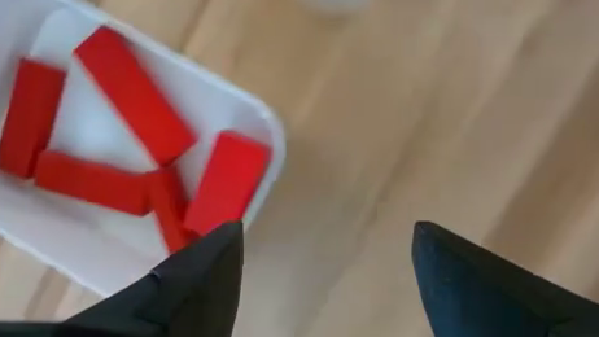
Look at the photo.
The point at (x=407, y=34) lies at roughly 25.3 centimetres from the camera.
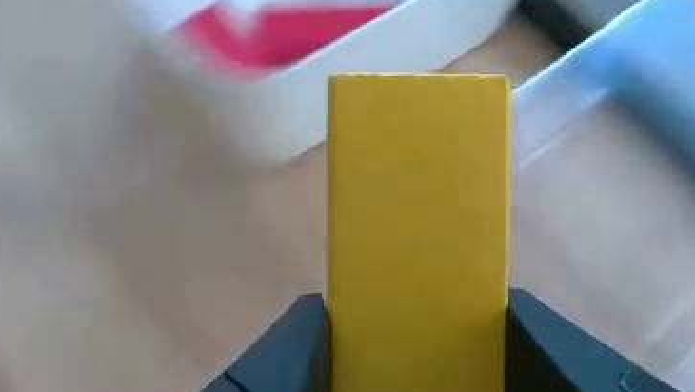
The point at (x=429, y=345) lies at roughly 9.3 centimetres from the camera.
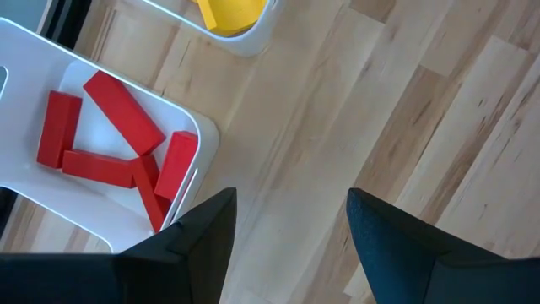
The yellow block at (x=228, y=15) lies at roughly 24.6 centimetres from the camera.
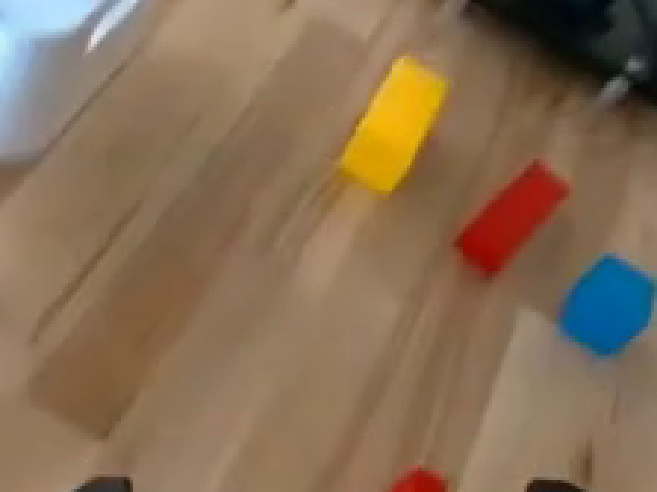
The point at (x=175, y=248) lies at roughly 41.1 centimetres from the camera.
